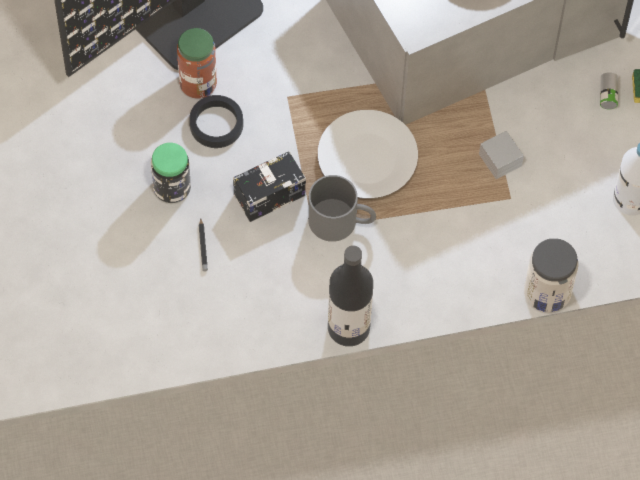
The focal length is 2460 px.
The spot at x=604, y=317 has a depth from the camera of 17.1 feet.
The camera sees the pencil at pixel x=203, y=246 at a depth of 14.6 feet.
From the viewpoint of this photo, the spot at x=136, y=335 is 14.3 feet away.
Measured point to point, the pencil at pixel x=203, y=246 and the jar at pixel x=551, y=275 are 2.1 feet apart.
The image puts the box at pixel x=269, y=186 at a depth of 14.5 feet.
